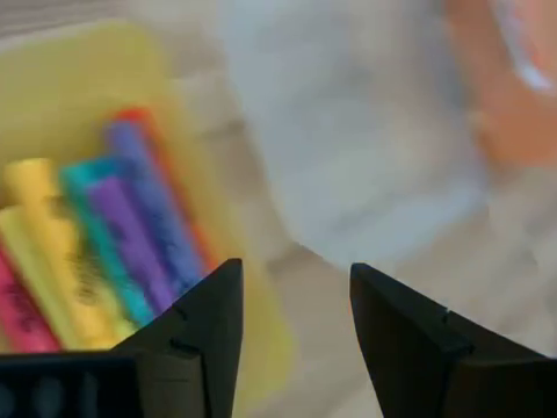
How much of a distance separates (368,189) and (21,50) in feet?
0.778

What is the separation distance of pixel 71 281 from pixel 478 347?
17.3cm

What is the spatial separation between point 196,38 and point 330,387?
258mm

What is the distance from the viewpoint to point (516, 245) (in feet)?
1.205

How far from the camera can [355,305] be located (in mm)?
101

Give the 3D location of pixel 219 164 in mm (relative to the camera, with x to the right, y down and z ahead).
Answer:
(-38, -29, 240)

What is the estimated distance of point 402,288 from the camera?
0.088 metres

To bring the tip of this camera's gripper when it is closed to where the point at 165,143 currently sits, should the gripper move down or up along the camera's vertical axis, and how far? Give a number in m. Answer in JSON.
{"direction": "up", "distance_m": 0.060}

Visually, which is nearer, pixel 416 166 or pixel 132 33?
pixel 132 33

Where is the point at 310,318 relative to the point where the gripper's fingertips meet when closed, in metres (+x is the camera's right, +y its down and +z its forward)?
(0.016, 0.058, 0.159)

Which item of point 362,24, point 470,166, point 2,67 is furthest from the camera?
point 470,166

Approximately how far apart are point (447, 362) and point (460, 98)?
1.040ft

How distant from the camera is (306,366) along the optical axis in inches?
10.55

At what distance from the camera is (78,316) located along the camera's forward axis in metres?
0.176

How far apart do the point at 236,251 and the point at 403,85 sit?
0.626 ft

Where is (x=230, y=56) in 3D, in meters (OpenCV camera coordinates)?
(-0.031, -0.099, 0.243)

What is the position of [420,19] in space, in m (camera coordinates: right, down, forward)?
(0.117, -0.157, 0.314)

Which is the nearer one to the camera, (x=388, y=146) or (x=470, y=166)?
(x=388, y=146)

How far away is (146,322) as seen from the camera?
0.662ft

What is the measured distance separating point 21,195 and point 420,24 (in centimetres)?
31.4

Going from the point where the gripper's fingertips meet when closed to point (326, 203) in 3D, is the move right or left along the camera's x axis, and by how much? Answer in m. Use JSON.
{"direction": "right", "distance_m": 0.028}

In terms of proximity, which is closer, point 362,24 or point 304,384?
point 304,384

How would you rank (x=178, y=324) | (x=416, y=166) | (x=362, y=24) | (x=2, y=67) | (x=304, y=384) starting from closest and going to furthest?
(x=178, y=324)
(x=2, y=67)
(x=304, y=384)
(x=362, y=24)
(x=416, y=166)

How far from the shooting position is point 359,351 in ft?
0.942

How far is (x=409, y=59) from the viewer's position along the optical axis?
30.9 cm

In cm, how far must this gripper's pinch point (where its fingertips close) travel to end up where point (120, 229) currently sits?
11.7

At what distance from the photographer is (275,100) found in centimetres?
25.7
